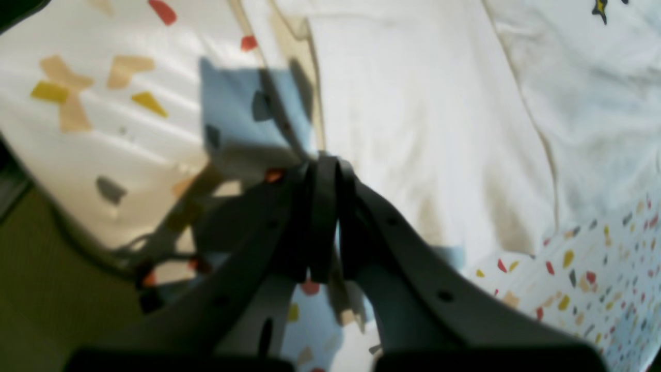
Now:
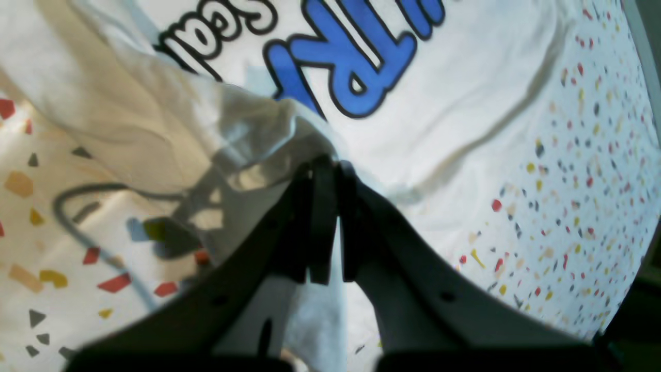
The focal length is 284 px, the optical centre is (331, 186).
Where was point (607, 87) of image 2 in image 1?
out of view
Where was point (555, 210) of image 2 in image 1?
out of view
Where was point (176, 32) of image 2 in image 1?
out of view
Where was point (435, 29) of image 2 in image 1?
out of view
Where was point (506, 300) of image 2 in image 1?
[645, 203]
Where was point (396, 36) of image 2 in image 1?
out of view
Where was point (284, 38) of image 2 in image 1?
out of view
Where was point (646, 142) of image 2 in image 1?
out of view
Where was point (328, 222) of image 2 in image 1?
on the gripper
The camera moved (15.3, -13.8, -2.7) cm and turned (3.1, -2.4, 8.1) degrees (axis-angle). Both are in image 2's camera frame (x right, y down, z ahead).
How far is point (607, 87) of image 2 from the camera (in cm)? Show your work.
Match in image 1: out of view, so can't triangulate
Depth: about 32.5 cm
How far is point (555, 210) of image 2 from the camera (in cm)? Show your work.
Match in image 1: out of view, so can't triangulate
Depth: about 31.8 cm
